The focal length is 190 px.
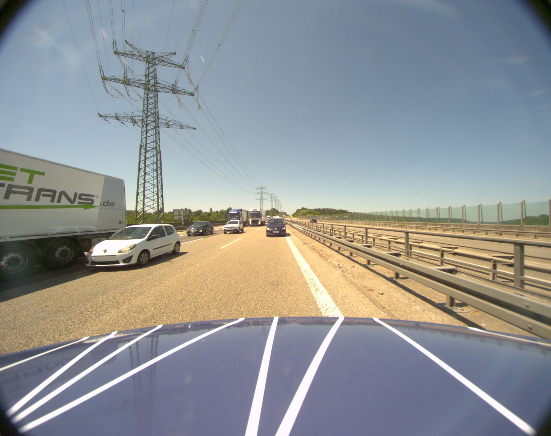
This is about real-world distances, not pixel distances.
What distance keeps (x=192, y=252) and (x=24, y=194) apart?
240 inches

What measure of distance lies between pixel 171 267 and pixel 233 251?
136 inches

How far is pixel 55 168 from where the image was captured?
21.2 feet

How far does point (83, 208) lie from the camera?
7.44 meters

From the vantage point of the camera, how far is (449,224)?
27115mm

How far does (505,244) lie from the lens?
538 inches

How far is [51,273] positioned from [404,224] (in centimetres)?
4392

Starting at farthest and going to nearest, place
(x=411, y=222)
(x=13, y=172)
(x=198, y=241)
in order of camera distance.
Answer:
(x=411, y=222) > (x=198, y=241) > (x=13, y=172)

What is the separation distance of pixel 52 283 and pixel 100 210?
3.42 meters

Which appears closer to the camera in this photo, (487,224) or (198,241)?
(198,241)

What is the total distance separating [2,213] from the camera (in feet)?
17.1

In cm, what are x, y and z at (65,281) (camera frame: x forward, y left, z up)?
(574, 627, -183)

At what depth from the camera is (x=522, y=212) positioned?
62.9 feet

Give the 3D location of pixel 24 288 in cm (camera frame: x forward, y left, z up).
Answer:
(522, 681, -185)

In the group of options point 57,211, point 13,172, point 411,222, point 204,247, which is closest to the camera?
point 13,172

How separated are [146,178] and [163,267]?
70947 millimetres

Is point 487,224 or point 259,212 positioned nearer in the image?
point 487,224

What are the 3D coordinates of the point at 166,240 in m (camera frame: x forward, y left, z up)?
(8.31, 4.74, -0.87)

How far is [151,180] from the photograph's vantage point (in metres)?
60.3

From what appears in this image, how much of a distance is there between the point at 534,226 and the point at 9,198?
1342 inches

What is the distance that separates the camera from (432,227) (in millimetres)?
28626

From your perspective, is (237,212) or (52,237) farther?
(237,212)

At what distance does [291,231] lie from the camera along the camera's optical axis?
79.8 ft
